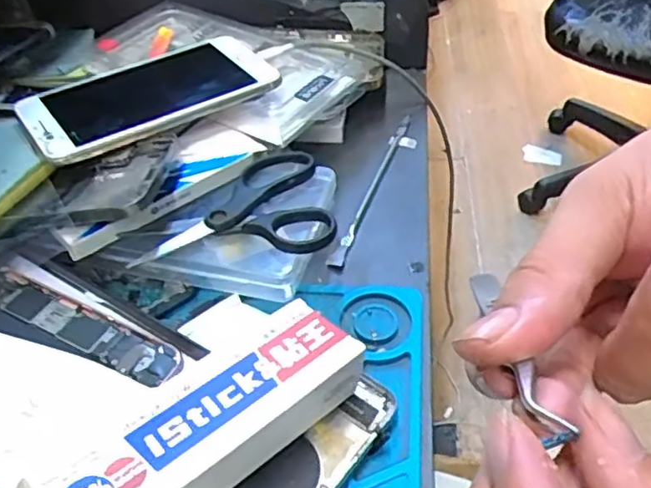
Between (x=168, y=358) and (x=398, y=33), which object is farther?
(x=398, y=33)

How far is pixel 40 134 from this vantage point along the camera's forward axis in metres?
0.391

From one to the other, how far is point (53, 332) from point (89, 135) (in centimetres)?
11.7

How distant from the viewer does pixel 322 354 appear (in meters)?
0.300

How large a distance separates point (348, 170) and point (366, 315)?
13.7cm

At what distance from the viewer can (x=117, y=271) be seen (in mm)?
397

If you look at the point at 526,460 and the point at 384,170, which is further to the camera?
the point at 384,170

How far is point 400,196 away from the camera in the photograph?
451 millimetres

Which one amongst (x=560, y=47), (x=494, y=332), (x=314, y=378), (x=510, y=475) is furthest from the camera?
(x=560, y=47)

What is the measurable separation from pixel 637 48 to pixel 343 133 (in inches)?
32.83

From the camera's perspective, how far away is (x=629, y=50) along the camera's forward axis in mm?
1115

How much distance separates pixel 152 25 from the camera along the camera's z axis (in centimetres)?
51.9

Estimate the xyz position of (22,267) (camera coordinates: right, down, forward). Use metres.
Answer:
(-0.173, 0.014, 0.377)

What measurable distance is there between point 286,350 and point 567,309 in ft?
0.497

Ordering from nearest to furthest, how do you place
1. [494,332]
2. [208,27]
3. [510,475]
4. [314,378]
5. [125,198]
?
[510,475]
[494,332]
[314,378]
[125,198]
[208,27]

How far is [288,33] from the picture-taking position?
0.535 meters

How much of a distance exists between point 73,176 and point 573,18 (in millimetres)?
1062

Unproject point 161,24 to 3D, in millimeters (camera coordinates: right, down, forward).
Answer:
(-130, -174, 523)

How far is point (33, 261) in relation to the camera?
0.384m

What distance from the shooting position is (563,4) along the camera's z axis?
4.022ft

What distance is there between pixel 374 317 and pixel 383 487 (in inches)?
3.83

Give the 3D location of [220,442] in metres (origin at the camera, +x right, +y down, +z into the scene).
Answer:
(-0.041, 0.078, 0.258)

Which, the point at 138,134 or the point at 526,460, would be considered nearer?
the point at 526,460
